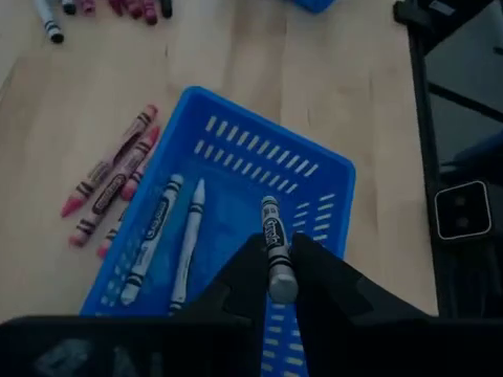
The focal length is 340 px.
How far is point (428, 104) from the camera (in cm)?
34.5
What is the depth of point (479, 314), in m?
0.267
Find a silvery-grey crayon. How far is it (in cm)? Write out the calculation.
Location: (168, 198)
Endpoints: (125, 303), (178, 175)
Span in the image = √((178 − 125)² + (303 − 175)²) = 139 px
Physical span ≈ 8.2 cm
Depth = focal length × physical span ÷ span in the image = 340 × 8.2 ÷ 139 = 20.1 cm
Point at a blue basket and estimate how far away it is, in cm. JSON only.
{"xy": [223, 146], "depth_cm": 21.7}
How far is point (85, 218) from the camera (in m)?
0.195
